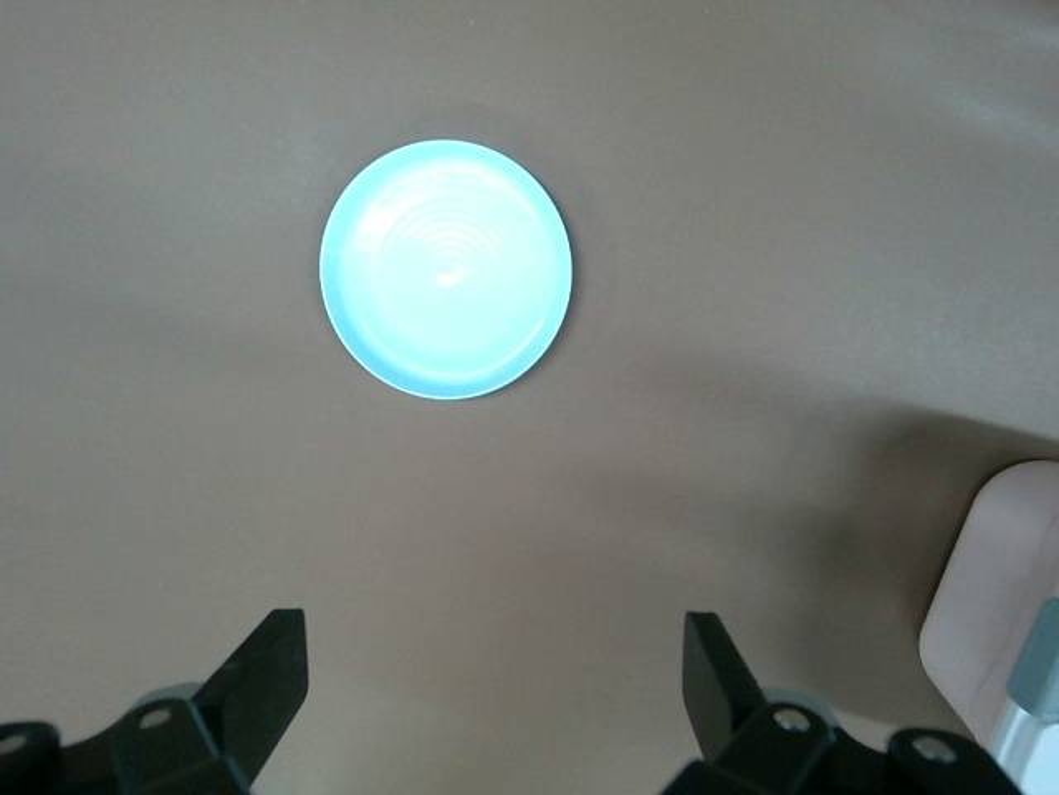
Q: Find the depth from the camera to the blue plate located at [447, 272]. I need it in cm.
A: 47.8
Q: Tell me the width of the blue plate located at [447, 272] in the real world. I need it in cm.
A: 18.4
